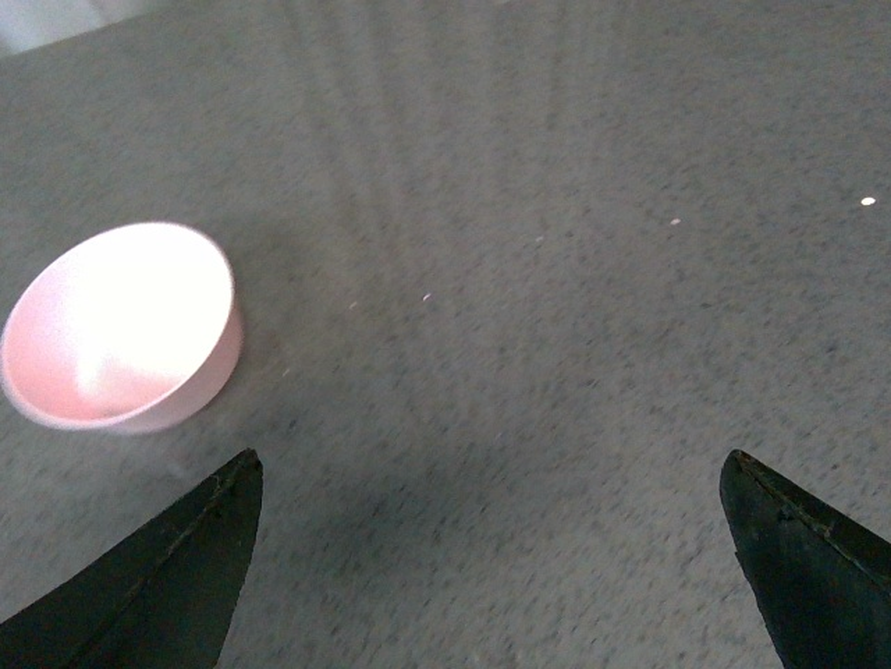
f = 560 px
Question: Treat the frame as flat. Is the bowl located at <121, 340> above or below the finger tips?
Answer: above

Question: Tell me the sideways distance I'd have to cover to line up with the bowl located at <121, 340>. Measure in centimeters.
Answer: 19.0 cm left

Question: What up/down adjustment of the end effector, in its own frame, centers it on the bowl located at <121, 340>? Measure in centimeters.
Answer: 8.4 cm down

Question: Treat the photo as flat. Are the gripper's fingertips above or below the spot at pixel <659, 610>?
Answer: above

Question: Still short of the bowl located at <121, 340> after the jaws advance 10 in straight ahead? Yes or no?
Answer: no

